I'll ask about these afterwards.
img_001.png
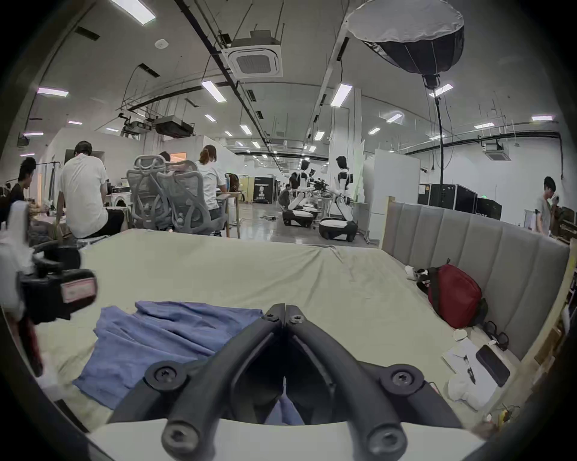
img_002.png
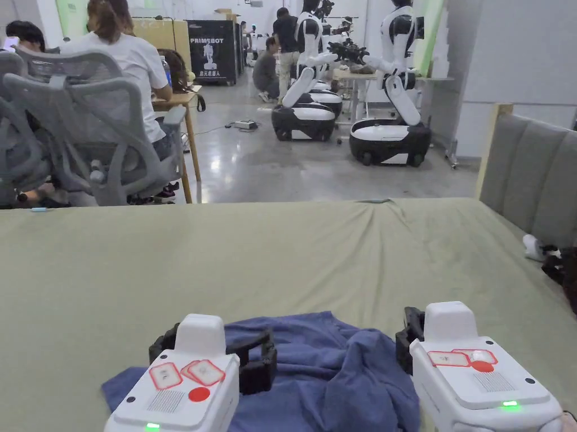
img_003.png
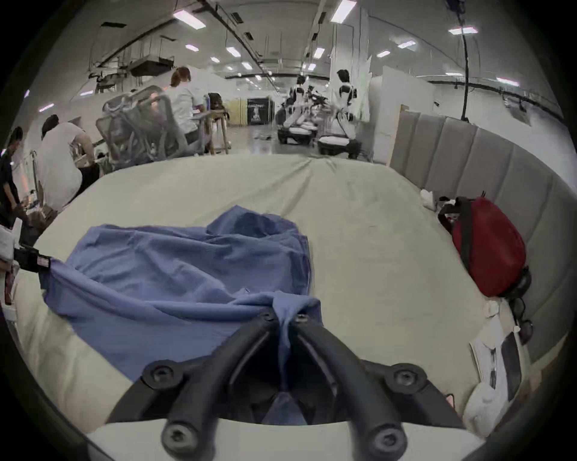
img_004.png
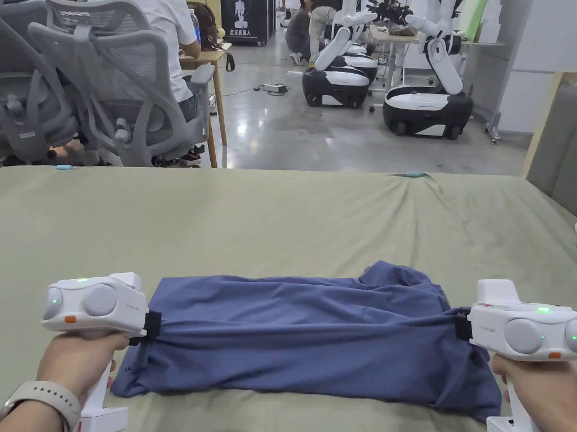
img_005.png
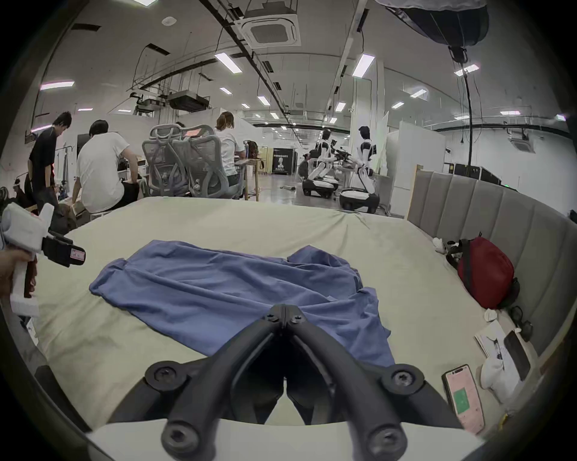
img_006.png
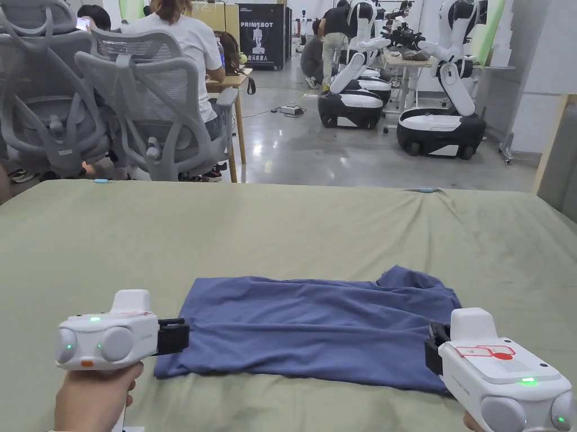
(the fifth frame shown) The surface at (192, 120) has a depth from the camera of 558 centimetres.
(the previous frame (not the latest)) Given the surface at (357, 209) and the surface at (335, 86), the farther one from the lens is the surface at (335, 86).
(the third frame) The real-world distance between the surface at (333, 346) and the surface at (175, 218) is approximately 42 centimetres.
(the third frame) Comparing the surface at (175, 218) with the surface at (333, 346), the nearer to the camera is the surface at (333, 346).
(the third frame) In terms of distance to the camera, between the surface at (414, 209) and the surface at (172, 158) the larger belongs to the surface at (172, 158).
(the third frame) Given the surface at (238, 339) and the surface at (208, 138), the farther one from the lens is the surface at (208, 138).
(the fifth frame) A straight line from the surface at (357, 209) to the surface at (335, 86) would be 578 centimetres long.
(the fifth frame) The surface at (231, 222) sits 70 centimetres from the camera.
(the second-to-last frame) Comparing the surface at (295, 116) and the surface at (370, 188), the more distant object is the surface at (295, 116).
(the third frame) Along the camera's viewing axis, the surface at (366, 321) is 20 centimetres out.
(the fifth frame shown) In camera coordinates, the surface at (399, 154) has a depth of 237 centimetres.
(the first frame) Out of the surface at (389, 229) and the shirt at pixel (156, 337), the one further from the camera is the surface at (389, 229).
